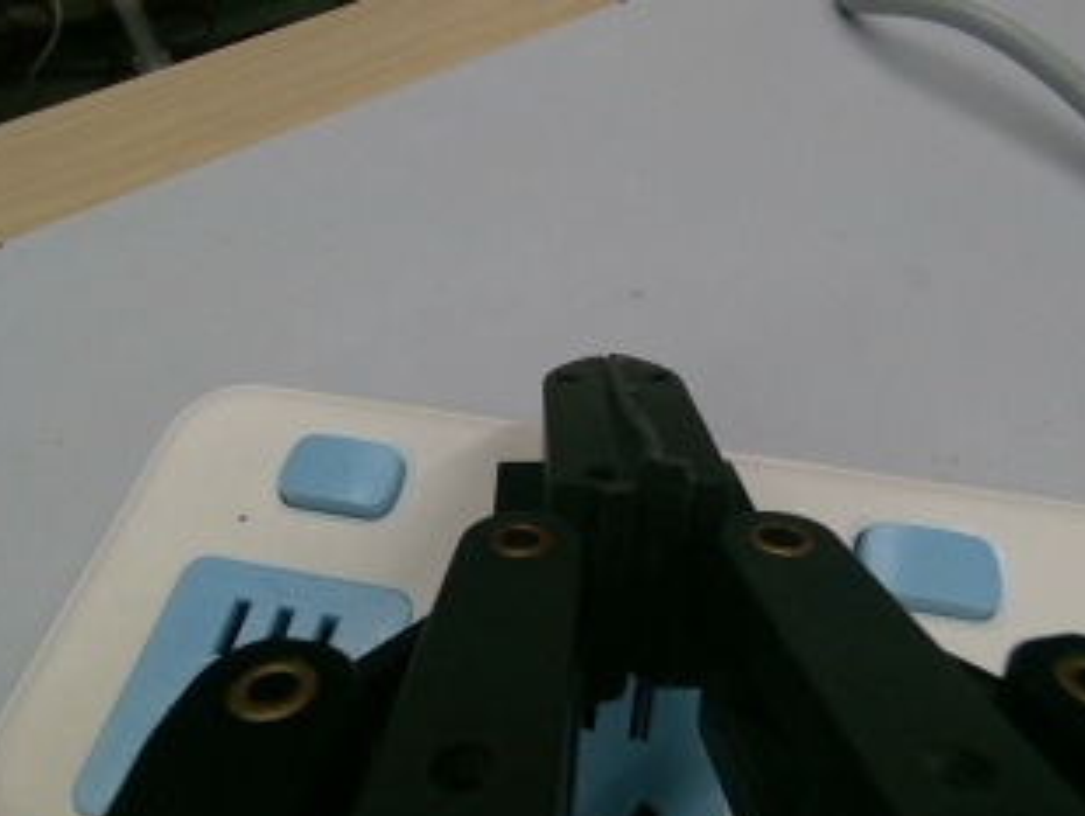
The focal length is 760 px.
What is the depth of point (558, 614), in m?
0.062
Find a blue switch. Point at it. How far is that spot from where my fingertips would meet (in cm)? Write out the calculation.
Where the fingertips would meet: pixel (621, 434), depth ~ 11.2 cm
Blue switch: pixel (344, 471), depth ~ 11.4 cm
Forward = object depth - fingertip depth = 11.4 - 11.2 = 0.2 cm
Right of the fingertips ~ -4.1 cm
Down from the fingertips ~ 0.6 cm
Straight-line distance = sqrt(forward**2 + right**2 + down**2) = sqrt(0.2**2 + (-4.1)**2 + 0.6**2) = 4.1 cm
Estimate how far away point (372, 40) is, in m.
0.282
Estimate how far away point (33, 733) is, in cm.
9.5
